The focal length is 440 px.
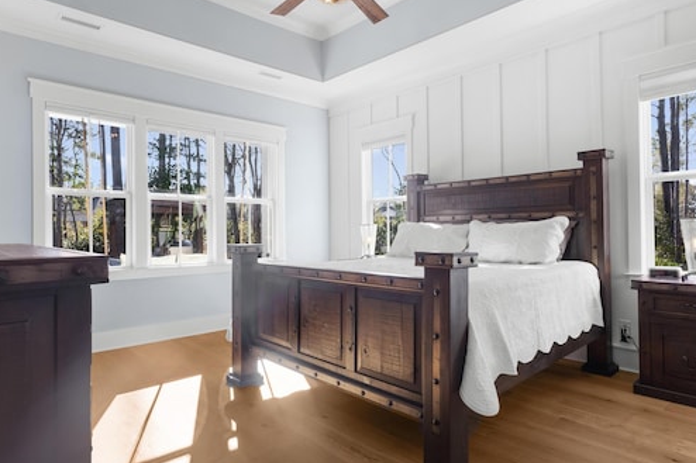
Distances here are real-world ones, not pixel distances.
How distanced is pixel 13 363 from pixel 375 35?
4.26 m

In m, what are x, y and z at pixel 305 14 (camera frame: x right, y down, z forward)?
(-0.45, -2.29, 4.62)

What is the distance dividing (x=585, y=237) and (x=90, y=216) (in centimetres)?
435

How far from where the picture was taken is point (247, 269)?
308cm

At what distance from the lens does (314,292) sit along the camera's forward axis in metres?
2.61

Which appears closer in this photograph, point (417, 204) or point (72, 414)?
point (72, 414)

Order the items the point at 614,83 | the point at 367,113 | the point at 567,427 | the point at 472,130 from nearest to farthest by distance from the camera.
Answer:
the point at 567,427 < the point at 614,83 < the point at 472,130 < the point at 367,113

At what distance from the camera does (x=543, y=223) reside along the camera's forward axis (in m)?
3.38

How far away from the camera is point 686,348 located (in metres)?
2.72

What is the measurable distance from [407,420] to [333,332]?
2.22 feet

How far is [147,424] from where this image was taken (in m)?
2.49

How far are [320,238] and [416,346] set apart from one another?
13.2 ft

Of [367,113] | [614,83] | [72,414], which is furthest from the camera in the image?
[367,113]

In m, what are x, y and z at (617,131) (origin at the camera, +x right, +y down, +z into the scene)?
(2.12, -0.79, 3.43)

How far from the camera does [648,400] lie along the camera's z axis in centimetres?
278

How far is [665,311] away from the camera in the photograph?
2796 millimetres

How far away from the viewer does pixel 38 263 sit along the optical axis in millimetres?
1035

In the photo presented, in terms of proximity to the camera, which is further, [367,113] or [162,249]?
[367,113]

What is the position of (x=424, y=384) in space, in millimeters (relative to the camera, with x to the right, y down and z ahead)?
(335, 669, 1913)

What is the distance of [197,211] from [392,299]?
3.32 meters

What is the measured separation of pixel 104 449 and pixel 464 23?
3.87m

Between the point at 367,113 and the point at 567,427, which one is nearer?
the point at 567,427

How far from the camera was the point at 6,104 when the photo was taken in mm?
3610
